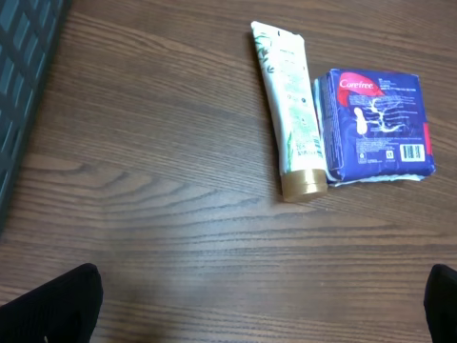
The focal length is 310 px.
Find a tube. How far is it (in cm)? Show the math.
Pixel: (279, 44)
Opposite edges: (271, 113), (313, 105)
Size in the image = sqrt((313 - 271)^2 + (113 - 105)^2) = 43 px
True size: about 4.9 cm
Distance = focal length * true size / size in the image = 310 * 4.9 / 43 = 35.3 cm
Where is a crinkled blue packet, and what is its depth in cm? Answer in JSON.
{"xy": [367, 101], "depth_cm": 34.0}
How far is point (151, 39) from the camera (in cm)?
34.9
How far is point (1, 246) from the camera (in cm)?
27.4
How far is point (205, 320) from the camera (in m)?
0.304
